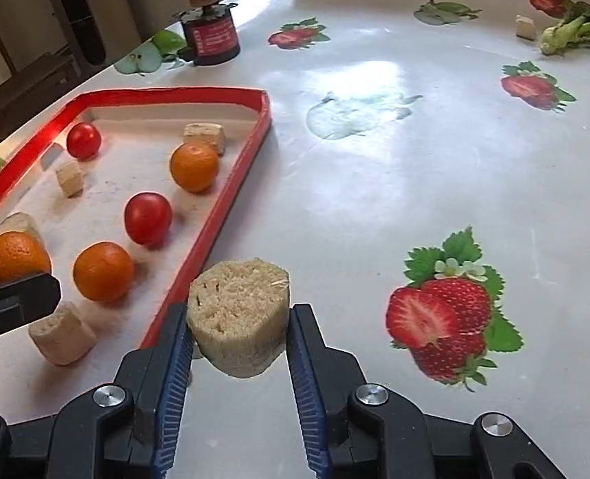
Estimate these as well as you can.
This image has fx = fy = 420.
In the real scene, the green vegetable at pixel (577, 29) and the beige round block at pixel (239, 325) are separated by 20 inches, point to point.
Of the beige round block at pixel (239, 325) and the fruit-print tablecloth at pixel (465, 160), the more distant from the viewpoint is the fruit-print tablecloth.
The image puts the green vegetable at pixel (577, 29) at a depth of 14 inches.
The scene depth at the small beige cube at pixel (524, 27) is 15 inches.
Seen from the camera, the spot at pixel (115, 264) lies at a depth of 9 inches.
